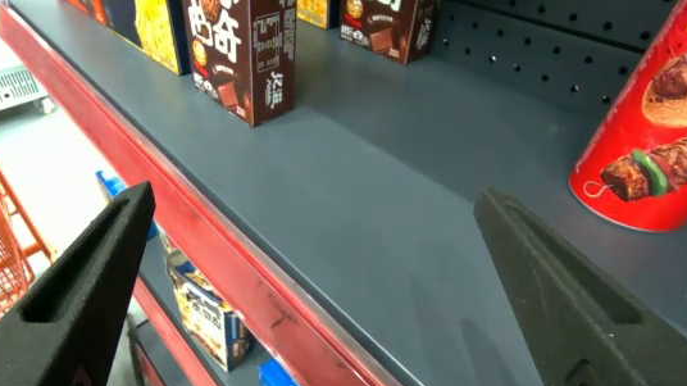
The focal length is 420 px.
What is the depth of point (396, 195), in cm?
28.9
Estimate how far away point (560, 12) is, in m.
0.34
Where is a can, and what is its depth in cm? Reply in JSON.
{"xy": [632, 178], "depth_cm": 25.6}
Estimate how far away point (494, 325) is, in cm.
22.1
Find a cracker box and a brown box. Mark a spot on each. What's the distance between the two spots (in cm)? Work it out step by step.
Cracker box: at (210, 321), depth ≈ 56.4 cm
Brown box: at (390, 7), depth ≈ 39.9 cm
Difference in the image plane ≈ 39.6 cm
Depth difference = 56.4 - 39.9 = 16.5 cm
Straight-line distance = √(difference in the image plane² + depth difference²) = √(39.6² + 16.5²) = 42.9 cm
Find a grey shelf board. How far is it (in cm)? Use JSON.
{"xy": [347, 184], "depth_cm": 29.8}
